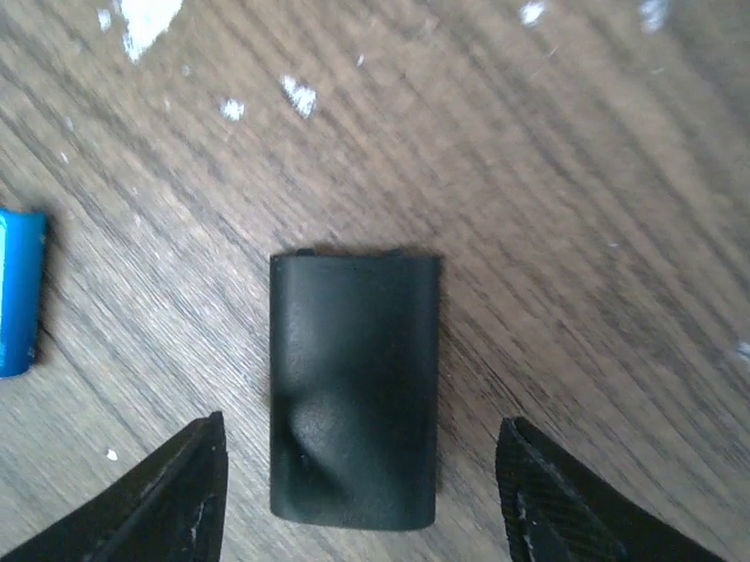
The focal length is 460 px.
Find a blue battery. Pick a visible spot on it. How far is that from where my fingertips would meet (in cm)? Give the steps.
Where the fingertips would meet: at (380, 445), depth ≈ 9.5 cm
Blue battery: at (21, 228), depth ≈ 11.1 cm
Ahead = object depth − fingertip depth = 11.1 − 9.5 = 1.6 cm
Right of the fingertips ≈ -8.7 cm
Down from the fingertips ≈ -4.7 cm
Distance = √(ahead² + right² + down²) = √(1.6² + (-8.7)² + (-4.7)²) = 10.0 cm
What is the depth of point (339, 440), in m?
0.10
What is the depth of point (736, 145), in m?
0.09
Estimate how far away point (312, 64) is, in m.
0.10
